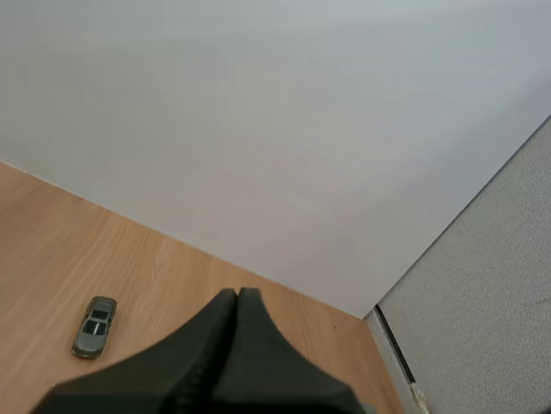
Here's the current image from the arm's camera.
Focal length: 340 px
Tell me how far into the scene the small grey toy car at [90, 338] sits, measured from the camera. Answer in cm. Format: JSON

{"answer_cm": 30.6}

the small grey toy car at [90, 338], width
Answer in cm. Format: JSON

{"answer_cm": 2.5}

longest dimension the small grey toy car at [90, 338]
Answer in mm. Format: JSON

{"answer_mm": 60}

